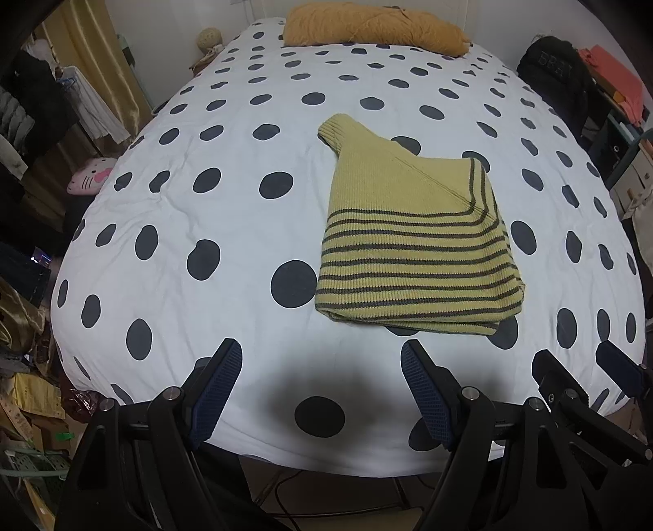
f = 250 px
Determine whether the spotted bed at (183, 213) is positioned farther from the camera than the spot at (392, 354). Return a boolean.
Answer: True
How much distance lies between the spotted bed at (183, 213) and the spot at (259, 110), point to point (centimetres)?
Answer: ~32.6 cm
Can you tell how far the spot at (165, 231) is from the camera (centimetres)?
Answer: Close to 36.9 cm.
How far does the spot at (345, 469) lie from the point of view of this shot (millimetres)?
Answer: The camera is 260 mm from the spot at (345, 469).
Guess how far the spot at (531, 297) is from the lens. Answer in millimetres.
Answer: It's 274 mm away.
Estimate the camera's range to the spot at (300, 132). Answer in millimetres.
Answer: 445 mm.
